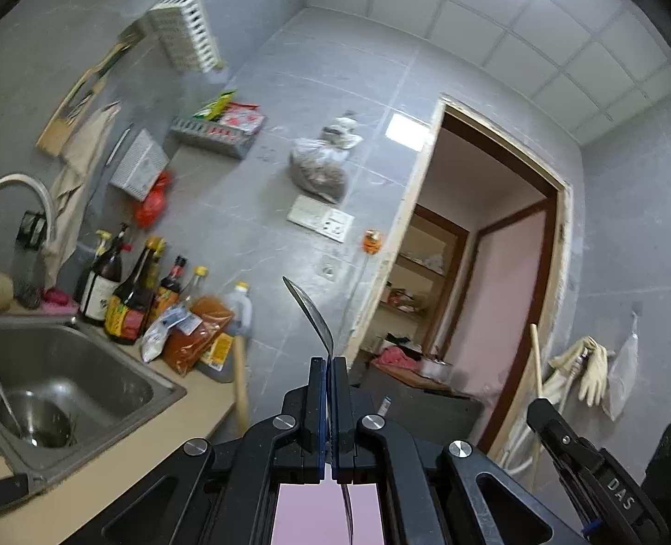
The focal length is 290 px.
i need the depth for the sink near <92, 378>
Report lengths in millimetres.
around 401 millimetres

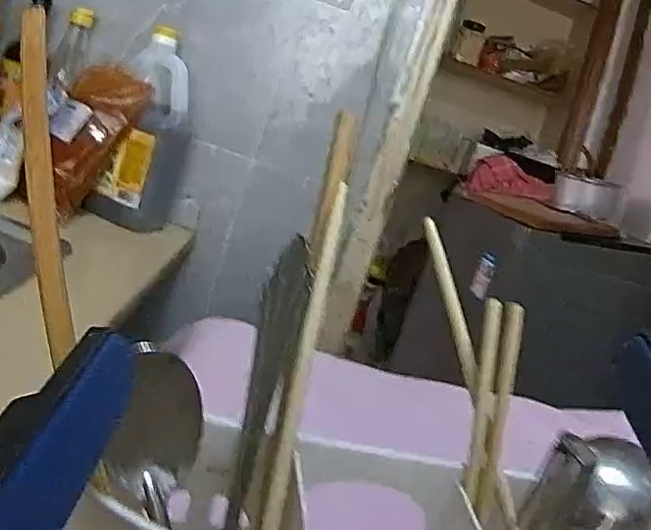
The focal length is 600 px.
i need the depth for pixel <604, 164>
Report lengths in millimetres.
around 1885 millimetres

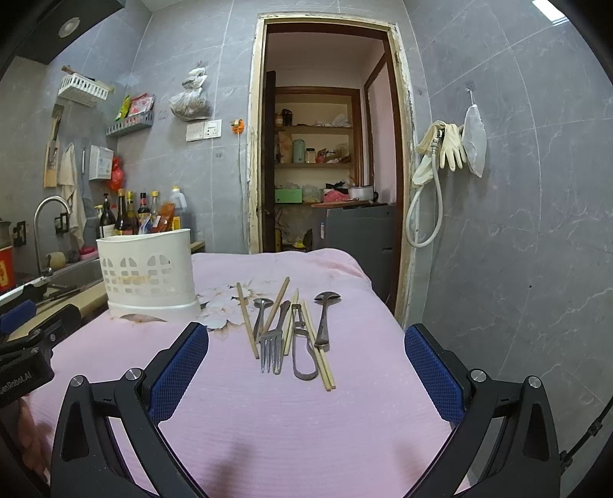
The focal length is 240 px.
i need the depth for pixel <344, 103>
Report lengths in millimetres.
around 2063 millimetres

